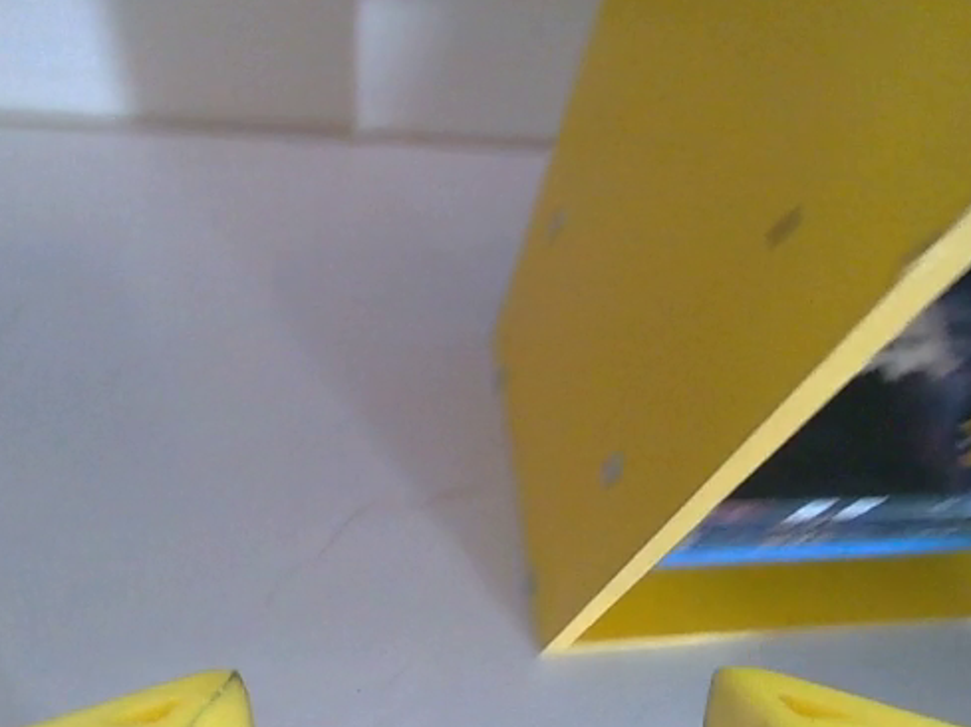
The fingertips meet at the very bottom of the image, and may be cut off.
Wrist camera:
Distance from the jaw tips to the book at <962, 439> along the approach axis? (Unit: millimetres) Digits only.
179
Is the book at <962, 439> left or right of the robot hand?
right
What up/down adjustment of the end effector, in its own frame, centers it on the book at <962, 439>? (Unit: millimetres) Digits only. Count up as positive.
-56
